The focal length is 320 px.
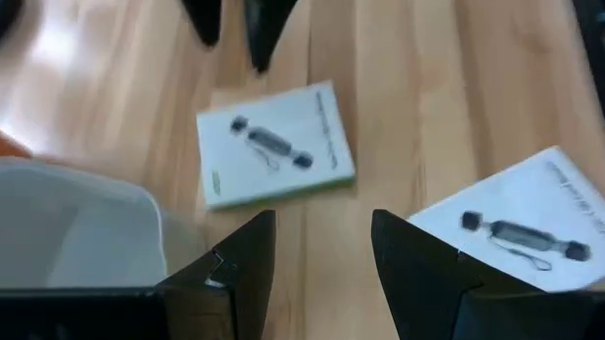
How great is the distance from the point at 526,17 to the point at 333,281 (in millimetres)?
285

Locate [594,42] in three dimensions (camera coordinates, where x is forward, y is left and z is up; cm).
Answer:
(26.4, -24.2, 10.6)

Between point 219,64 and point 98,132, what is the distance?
137mm

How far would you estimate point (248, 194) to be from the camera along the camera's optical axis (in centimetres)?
25.4

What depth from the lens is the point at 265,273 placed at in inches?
3.47

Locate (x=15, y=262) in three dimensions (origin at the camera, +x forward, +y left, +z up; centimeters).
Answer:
(24.4, 22.3, -7.2)

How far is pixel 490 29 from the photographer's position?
0.933ft

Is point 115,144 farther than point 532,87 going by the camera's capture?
Yes

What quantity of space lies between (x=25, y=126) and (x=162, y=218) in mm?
240

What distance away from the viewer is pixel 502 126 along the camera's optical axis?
254mm

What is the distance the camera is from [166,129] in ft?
0.986

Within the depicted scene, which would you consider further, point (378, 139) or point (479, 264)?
point (378, 139)

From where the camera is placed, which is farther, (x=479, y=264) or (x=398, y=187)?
(x=398, y=187)

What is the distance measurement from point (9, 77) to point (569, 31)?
56.3cm

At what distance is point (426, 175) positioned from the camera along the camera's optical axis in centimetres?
25.0

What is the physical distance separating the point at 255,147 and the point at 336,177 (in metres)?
0.073

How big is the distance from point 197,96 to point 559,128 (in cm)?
30.9

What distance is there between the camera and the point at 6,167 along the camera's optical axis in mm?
211

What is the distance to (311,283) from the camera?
236 mm

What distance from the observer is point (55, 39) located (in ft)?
1.194

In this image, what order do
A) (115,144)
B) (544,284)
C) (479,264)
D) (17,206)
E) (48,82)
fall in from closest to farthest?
(479,264)
(544,284)
(17,206)
(115,144)
(48,82)

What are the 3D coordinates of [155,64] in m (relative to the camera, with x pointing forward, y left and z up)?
(0.329, 0.152, 0.109)

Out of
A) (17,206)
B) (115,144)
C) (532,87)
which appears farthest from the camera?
(115,144)
